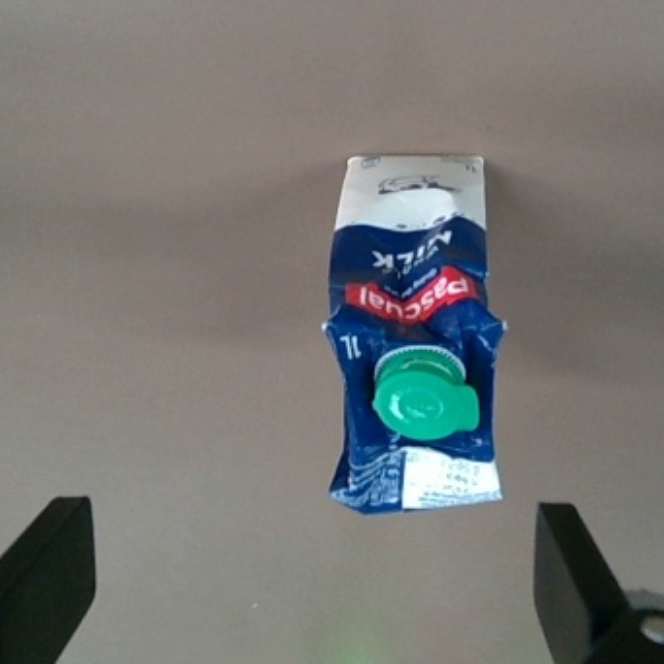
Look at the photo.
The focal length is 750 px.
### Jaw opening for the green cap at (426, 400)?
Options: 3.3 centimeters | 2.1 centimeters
3.3 centimeters

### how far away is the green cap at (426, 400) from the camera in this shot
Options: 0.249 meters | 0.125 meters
0.249 meters

